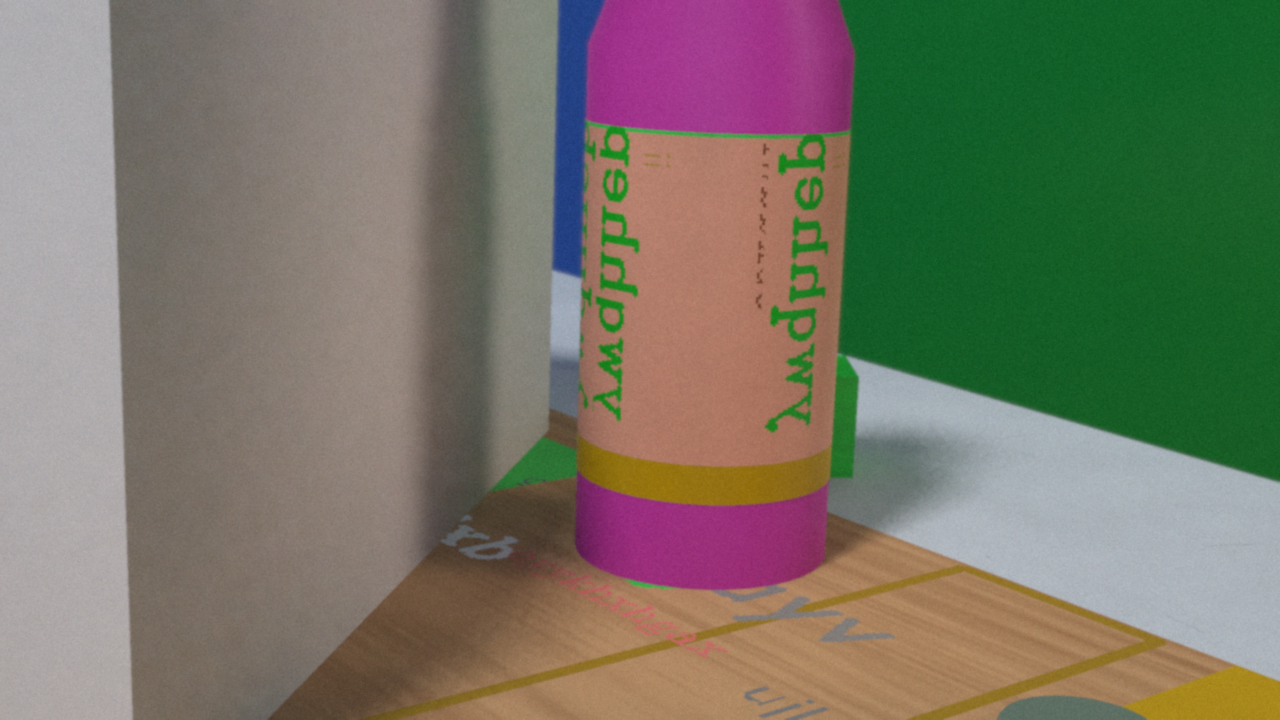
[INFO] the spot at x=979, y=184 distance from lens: 73 centimetres
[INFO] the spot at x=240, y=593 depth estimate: 21 centimetres
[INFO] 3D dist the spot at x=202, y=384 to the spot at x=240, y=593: 3 centimetres
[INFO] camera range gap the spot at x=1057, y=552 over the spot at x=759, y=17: 5 centimetres
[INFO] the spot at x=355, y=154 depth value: 25 centimetres
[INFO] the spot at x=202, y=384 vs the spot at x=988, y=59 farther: The spot at x=988, y=59
